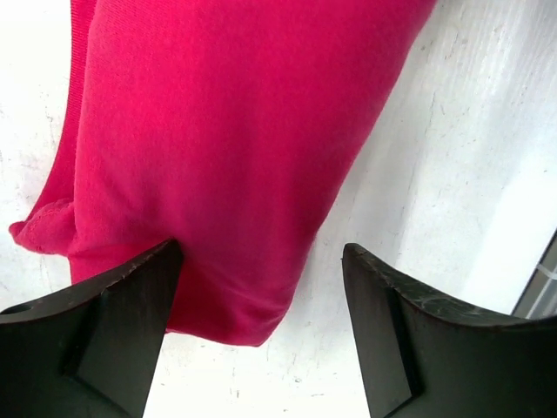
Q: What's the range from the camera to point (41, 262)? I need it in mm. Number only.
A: 184
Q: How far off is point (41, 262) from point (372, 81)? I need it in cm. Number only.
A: 18.8
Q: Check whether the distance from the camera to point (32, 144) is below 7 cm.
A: nope
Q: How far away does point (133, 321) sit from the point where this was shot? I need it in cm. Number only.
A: 10.5
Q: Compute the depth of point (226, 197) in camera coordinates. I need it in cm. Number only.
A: 12.7
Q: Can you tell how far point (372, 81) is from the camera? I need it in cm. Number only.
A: 10.7
